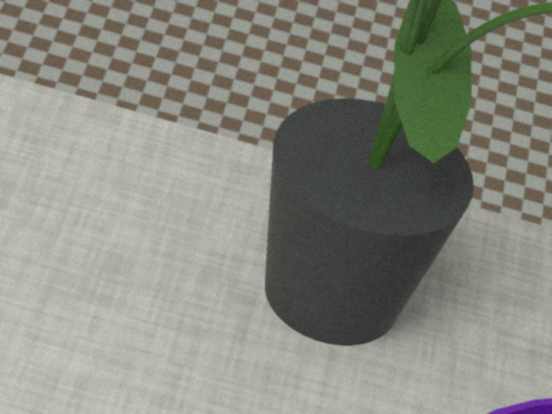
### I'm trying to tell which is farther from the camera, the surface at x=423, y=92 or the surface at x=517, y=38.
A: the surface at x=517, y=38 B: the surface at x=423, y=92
A

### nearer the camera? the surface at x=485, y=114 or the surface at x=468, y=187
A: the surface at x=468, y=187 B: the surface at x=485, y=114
A

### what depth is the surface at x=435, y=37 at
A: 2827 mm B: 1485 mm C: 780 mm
C

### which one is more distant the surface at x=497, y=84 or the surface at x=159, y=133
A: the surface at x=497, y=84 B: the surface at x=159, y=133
A

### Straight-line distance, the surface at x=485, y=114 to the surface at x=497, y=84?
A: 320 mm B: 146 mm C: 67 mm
C

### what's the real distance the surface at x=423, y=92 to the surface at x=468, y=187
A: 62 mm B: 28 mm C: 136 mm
A

